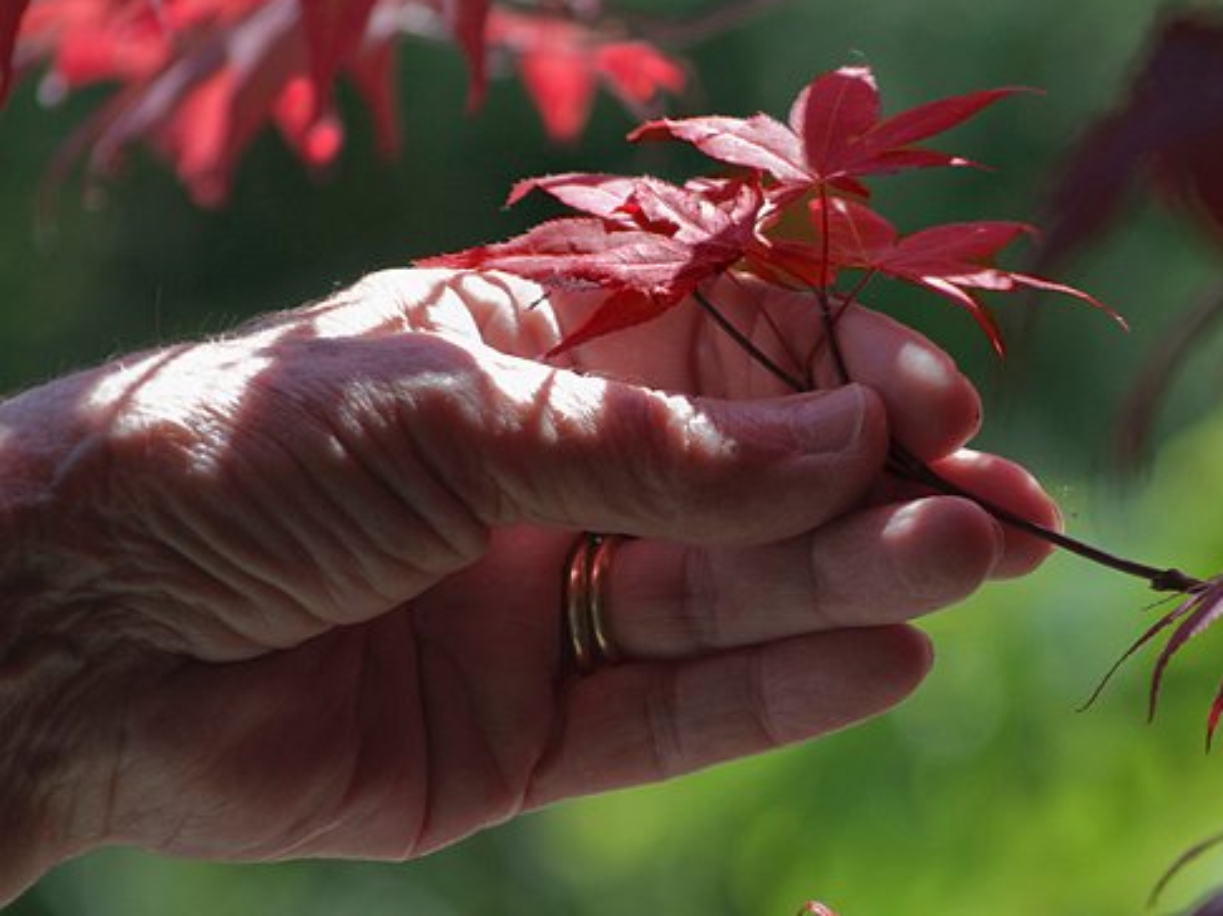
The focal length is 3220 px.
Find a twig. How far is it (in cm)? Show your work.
Position in the image: (949, 489)
Endpoints: (693, 298), (1191, 590)
Size in pixels = √((1191 - 693)² + (590 - 298)²) = 577 px
Real size ≈ 8.3 cm
Distance from the camera = focal length × real size / size in pixels = 3220 × 8.3 / 577 = 46.3 cm
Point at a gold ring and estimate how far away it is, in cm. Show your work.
Position in the image: (587, 602)
Endpoints: (585, 675), (590, 534)
Size in pixels = √((590 - 585)² + (675 - 534)²) = 141 px
Real size ≈ 2.3 cm
Distance from the camera = focal length × real size / size in pixels = 3220 × 2.3 / 141 = 52.5 cm
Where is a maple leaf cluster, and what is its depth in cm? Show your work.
Position in the image: (761, 215)
Endpoints: (424, 265), (1022, 225)
Size in pixels = √((1022 - 424)² + (265 - 225)²) = 599 px
Real size ≈ 7.9 cm
Distance from the camera = focal length × real size / size in pixels = 3220 × 7.9 / 599 = 42.5 cm
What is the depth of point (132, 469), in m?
0.45
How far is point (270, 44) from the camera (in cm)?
66.6
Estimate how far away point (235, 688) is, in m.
0.49
